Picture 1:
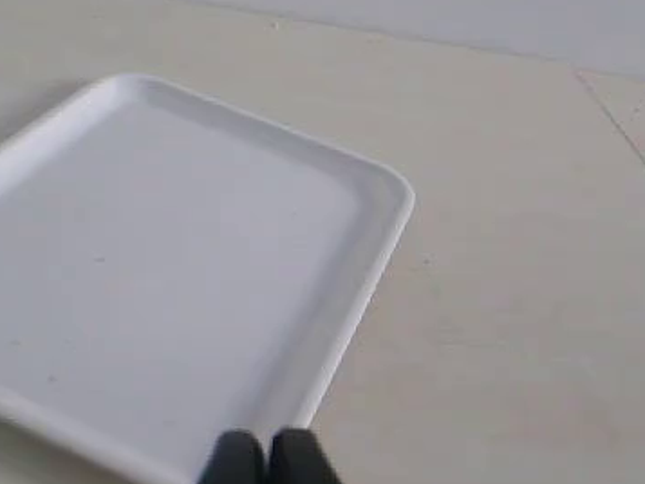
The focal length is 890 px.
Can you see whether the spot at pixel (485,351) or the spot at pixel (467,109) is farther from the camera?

spot at pixel (467,109)

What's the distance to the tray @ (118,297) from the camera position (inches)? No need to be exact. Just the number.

15

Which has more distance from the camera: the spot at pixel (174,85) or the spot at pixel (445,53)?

spot at pixel (445,53)

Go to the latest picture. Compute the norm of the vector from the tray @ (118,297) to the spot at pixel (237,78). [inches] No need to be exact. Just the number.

9

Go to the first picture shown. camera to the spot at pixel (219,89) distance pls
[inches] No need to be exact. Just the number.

22

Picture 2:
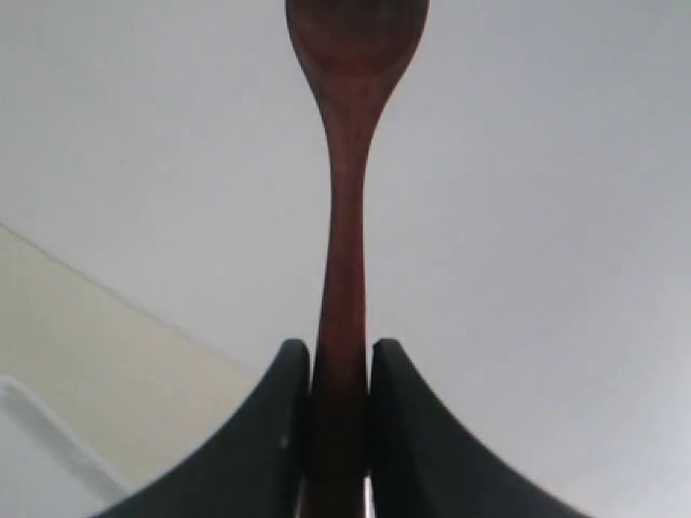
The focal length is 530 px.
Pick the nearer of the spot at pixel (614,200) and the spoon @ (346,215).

spoon @ (346,215)

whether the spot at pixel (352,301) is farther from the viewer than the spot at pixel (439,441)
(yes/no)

Yes.

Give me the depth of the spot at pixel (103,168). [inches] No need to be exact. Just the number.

18

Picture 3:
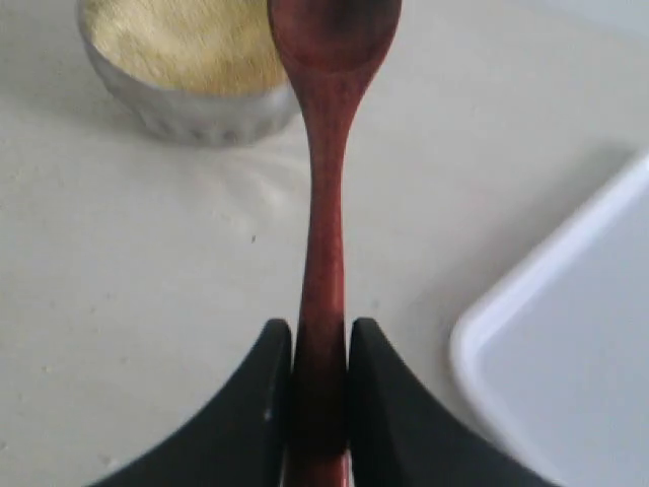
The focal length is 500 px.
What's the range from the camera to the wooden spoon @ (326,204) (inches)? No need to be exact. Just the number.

4

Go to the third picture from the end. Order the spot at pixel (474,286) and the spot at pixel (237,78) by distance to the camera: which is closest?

spot at pixel (474,286)

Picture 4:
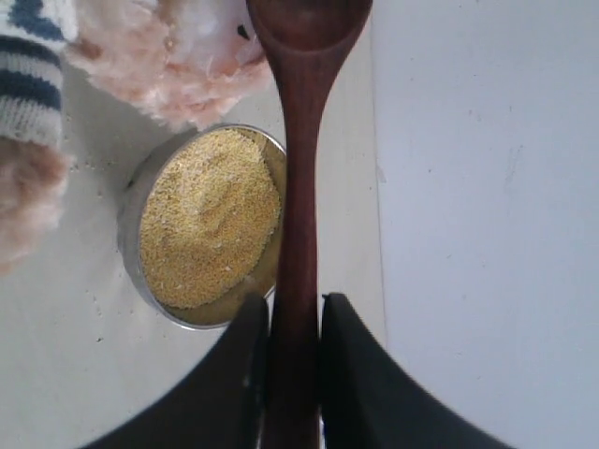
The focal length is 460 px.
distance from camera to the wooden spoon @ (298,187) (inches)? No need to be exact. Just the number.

4

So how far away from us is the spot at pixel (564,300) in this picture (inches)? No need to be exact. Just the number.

17

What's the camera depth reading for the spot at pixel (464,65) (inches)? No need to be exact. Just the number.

17

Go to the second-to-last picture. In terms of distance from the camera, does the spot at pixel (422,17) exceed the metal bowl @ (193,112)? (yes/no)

Yes.

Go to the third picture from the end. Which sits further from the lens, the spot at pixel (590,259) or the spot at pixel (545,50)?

spot at pixel (590,259)

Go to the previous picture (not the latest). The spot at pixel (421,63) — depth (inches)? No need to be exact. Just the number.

16

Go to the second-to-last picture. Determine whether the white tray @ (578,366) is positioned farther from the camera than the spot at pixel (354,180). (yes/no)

No.

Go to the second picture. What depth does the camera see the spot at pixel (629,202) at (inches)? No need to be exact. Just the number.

20

